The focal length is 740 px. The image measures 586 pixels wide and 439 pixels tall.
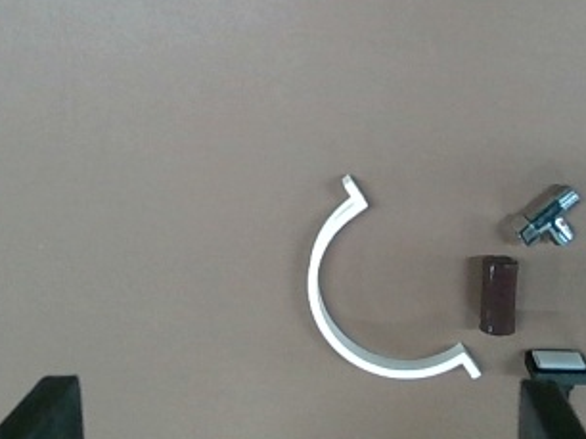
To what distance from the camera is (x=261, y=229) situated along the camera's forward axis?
0.634 meters

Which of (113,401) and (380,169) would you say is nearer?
(380,169)

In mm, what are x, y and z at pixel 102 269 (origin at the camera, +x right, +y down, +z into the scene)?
(-161, 40, 651)

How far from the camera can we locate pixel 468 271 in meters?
0.629

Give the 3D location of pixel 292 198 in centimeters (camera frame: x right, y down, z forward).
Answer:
(0.0, -1.9, 62.6)

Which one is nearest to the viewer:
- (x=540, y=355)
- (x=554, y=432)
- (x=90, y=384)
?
(x=554, y=432)

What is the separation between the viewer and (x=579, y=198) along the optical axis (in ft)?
1.995

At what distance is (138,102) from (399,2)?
23.0 centimetres

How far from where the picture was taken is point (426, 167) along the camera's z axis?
0.613 metres

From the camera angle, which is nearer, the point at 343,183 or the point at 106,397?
the point at 343,183

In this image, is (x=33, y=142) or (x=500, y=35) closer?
(x=500, y=35)

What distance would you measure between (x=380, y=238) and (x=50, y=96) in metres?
0.298

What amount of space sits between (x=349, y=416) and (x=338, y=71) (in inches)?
11.75

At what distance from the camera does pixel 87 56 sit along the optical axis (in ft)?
2.011

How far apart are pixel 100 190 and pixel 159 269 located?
3.26 inches

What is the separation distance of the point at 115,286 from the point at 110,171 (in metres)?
0.099

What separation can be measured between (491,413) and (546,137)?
0.245m

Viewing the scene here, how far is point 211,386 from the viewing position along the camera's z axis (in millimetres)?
667

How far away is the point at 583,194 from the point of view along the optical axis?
1.996 feet

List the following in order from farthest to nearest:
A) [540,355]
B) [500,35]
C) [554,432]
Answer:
[540,355] > [500,35] > [554,432]

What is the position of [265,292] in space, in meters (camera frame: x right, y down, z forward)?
(-0.023, 0.060, 0.645)

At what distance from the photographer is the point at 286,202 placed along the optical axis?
2.058ft

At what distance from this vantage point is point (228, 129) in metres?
0.618
